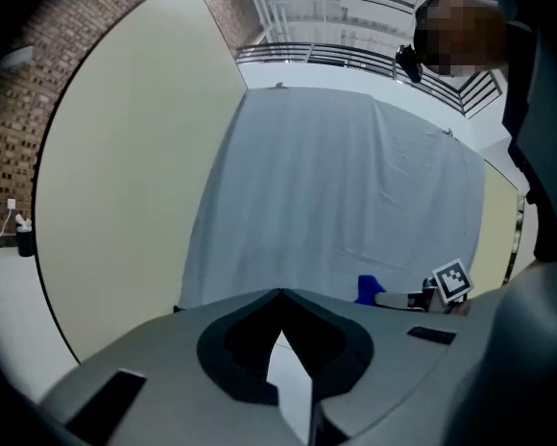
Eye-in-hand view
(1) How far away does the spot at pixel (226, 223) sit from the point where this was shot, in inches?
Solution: Approx. 32.9 inches.
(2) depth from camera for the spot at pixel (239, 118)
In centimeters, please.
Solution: Approx. 83.3 centimeters.
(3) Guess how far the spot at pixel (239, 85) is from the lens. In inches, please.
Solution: Approx. 29.1 inches.
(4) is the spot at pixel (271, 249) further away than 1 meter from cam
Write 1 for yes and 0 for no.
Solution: 0
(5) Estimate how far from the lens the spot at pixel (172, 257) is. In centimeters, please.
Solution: Approx. 76.7 centimeters.
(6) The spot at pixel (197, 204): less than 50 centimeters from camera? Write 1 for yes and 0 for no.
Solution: 0
